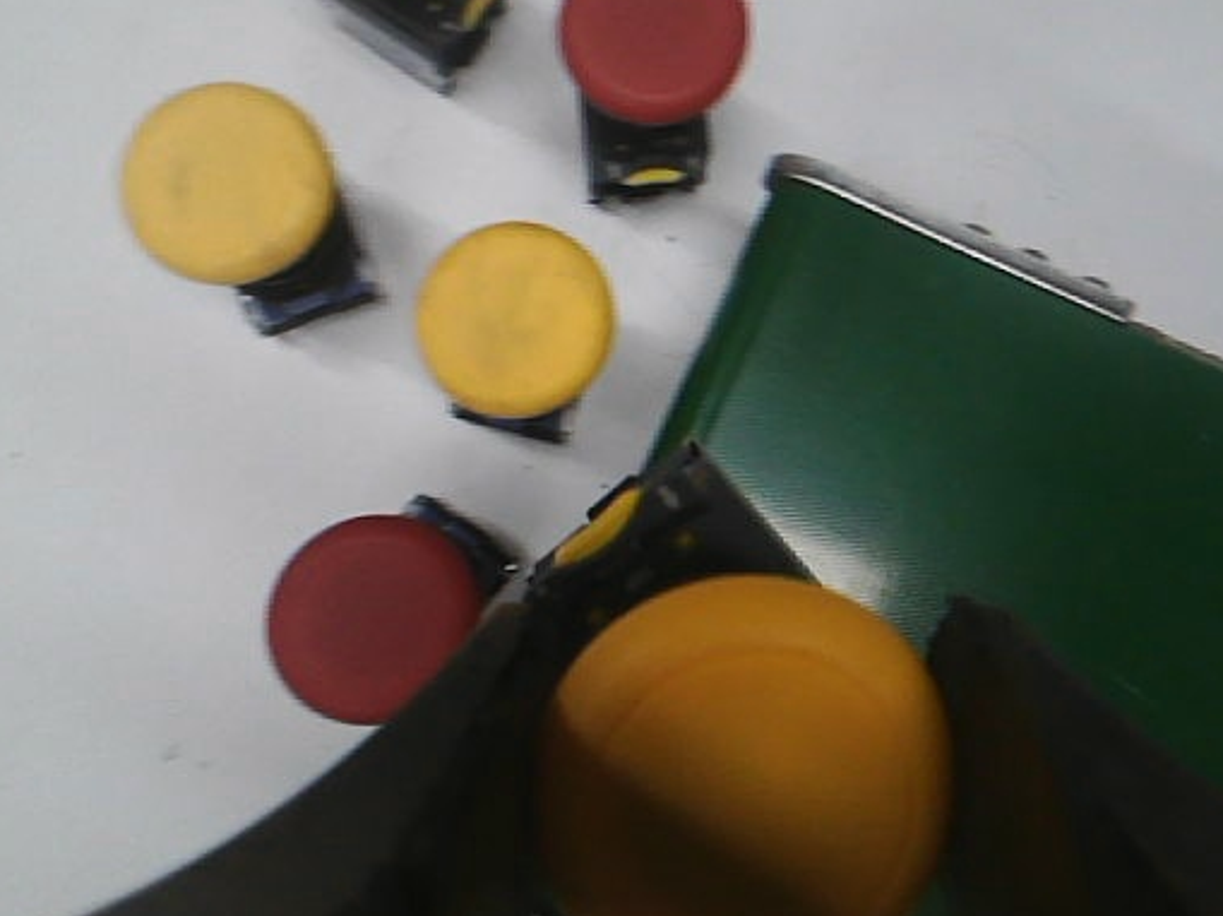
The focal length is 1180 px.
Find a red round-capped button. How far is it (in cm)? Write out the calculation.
Location: (657, 22)
Endpoints: (561, 28), (748, 28)
Span in pixels = 748 − 561 = 187 px
Actual span ≈ 3.7 cm
Depth = focal length × actual span ÷ span in pixels = 1180 × 3.7 ÷ 187 = 23.3 cm
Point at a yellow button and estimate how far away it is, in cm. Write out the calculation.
Location: (229, 186)
Endpoints: (128, 216), (326, 150)
Span in pixels = √((326 − 128)² + (216 − 150)²) = 209 px
Actual span ≈ 3.7 cm
Depth = focal length × actual span ÷ span in pixels = 1180 × 3.7 ÷ 209 = 20.9 cm
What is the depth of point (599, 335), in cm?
22.7
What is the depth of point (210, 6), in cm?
29.6
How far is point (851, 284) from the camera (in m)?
0.24
